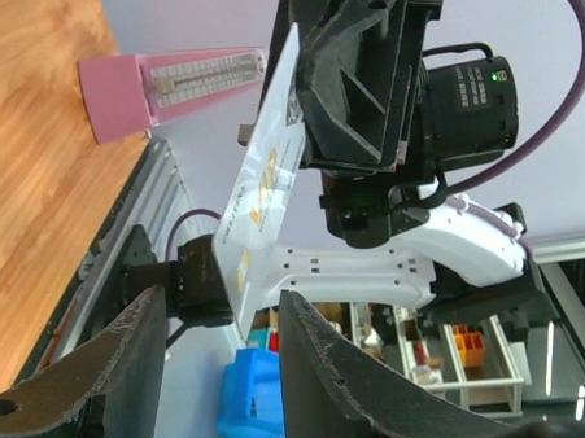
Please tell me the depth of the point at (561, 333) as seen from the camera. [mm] 4821
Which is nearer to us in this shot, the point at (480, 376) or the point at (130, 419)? point at (130, 419)
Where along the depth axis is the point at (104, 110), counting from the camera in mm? 595
